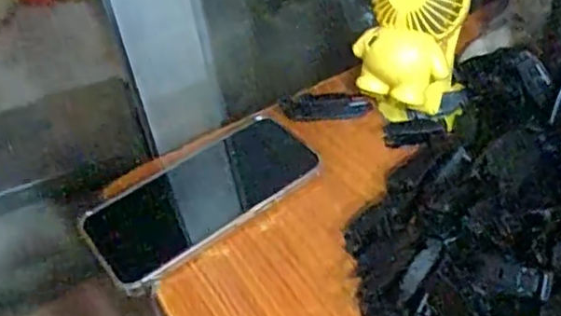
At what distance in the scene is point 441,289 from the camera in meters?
0.353

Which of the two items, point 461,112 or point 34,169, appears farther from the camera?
point 34,169

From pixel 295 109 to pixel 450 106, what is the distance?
0.415 feet

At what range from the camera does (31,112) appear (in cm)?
147.3

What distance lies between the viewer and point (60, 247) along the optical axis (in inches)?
48.17

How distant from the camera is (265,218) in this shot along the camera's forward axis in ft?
1.490

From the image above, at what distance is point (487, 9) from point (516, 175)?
0.313m

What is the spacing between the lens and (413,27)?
427mm

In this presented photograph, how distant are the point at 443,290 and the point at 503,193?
7.2 cm

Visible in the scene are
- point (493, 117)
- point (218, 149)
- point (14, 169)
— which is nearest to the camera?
point (493, 117)

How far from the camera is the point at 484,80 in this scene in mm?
504

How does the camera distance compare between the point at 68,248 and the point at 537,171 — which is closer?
the point at 537,171

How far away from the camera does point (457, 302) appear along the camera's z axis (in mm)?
347

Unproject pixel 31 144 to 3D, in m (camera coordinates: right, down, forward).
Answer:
(-0.549, -0.032, 1.453)

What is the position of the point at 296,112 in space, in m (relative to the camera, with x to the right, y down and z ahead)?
(0.014, -0.038, 0.525)

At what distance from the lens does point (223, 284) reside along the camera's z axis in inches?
16.53

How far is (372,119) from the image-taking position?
1.700 feet

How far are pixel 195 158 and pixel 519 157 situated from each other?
0.864 feet

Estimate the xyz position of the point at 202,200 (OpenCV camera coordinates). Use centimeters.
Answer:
(-6.9, 3.8, 58.4)

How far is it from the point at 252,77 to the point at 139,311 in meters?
0.510

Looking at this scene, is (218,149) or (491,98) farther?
(218,149)

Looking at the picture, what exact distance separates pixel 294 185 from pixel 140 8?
17.66 inches

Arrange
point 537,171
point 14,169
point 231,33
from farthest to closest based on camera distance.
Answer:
point 14,169 > point 231,33 > point 537,171
